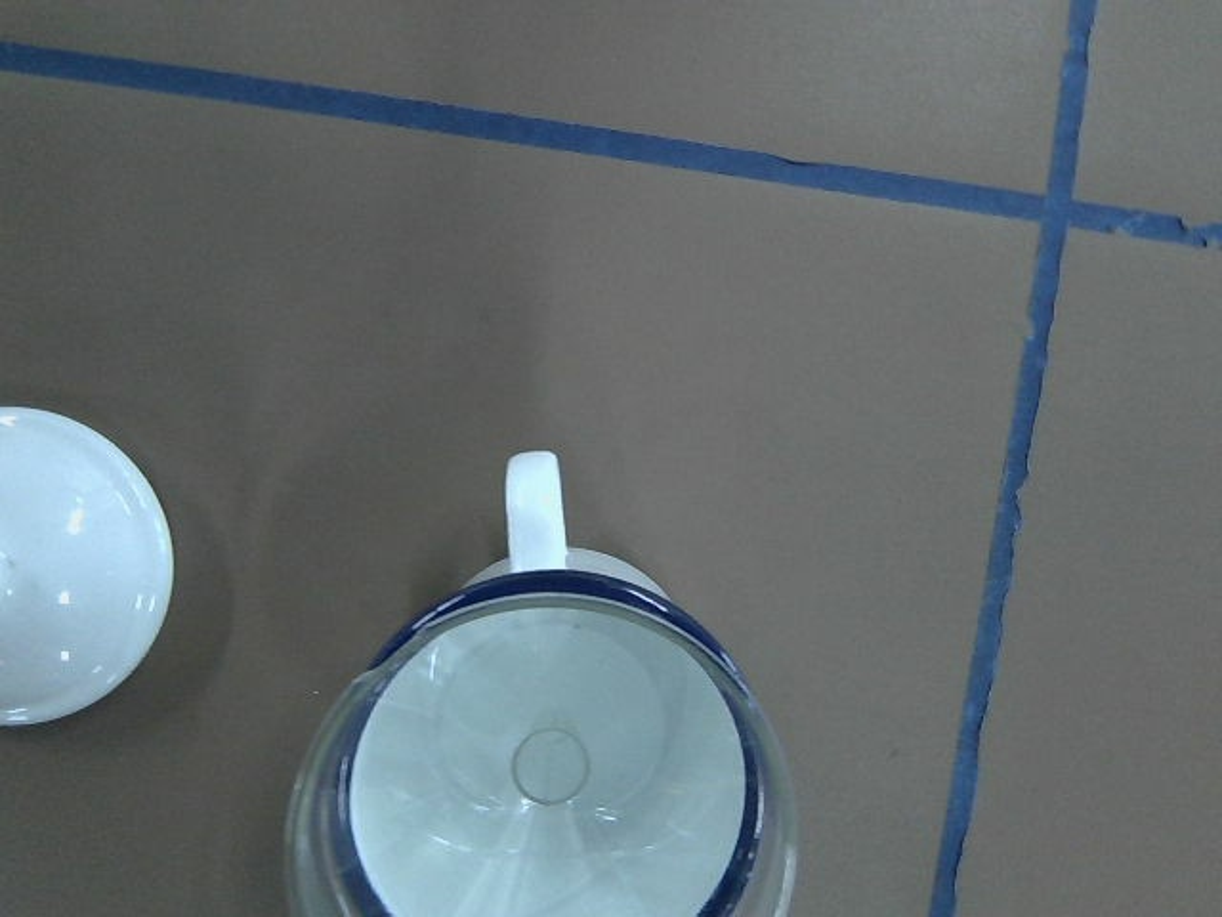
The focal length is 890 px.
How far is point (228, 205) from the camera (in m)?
0.309
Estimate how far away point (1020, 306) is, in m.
0.319
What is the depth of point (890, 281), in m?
0.317
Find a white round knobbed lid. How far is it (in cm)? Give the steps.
Location: (86, 558)
Edges: (85, 426), (85, 705)
Span in pixels = 705 − 426 = 279 px
Physical span ≈ 9.7 cm
Depth = focal length × physical span ÷ span in pixels = 890 × 9.7 ÷ 279 = 30.9 cm
